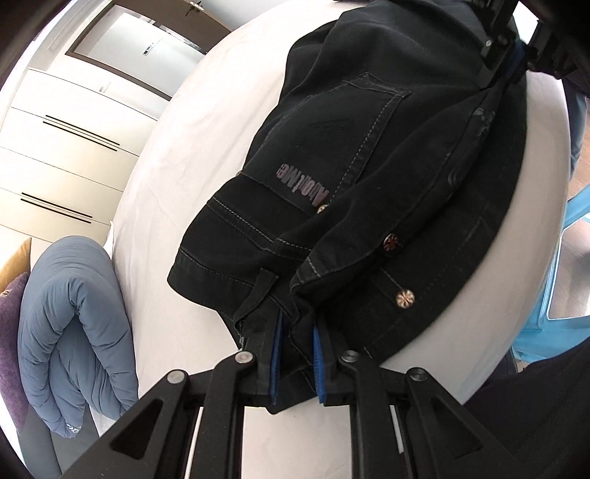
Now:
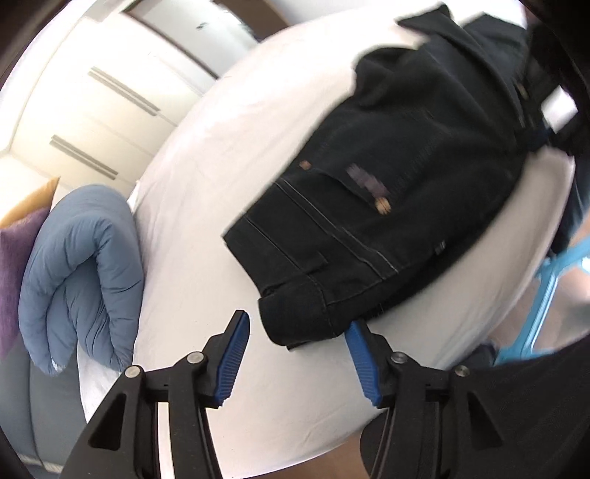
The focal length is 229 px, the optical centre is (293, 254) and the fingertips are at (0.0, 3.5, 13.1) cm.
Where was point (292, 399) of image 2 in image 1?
[295, 457]
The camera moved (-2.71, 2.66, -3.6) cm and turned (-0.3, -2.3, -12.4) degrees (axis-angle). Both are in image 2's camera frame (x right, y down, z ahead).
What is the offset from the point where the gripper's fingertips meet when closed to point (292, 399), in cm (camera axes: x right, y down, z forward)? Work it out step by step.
Same point in image 1: (295, 457)
Lens distortion: too large to triangulate
Depth by eye ≈ 18.1 cm
Right of the camera ≈ -0.1 cm
Down from the camera ≈ 13.4 cm
From the fingertips = (right, down, depth) - fingertips = (-0.1, 13.4, 18.1) - (0.0, 3.5, 13.1) = (-0.1, 9.9, 5.0) cm
Between the fingers? no
